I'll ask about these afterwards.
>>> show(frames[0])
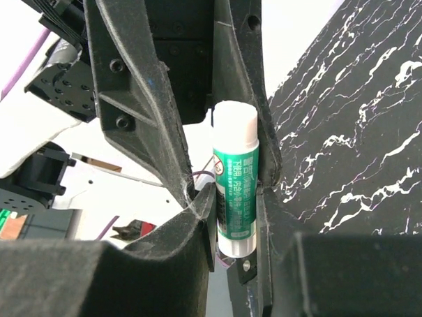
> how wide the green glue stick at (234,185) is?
~0.017 meters
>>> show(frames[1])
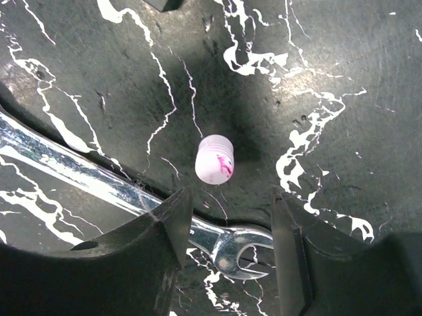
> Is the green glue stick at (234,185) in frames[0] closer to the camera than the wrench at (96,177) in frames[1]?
Yes
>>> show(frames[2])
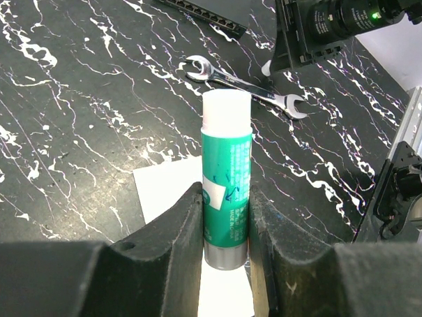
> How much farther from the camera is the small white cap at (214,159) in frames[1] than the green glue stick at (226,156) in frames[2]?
0.037 meters
